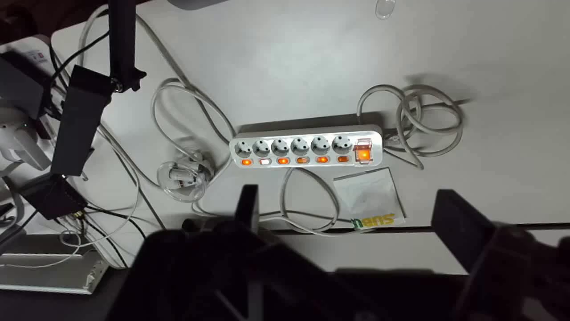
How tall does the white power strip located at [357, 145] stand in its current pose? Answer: 0.050 meters
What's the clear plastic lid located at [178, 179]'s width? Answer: 0.118 meters
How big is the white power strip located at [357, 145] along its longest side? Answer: 0.314 meters
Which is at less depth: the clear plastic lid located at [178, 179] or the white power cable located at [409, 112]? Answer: the white power cable
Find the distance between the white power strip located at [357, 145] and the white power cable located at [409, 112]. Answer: 0.119 meters
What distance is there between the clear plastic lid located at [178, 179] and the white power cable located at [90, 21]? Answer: 0.355 meters
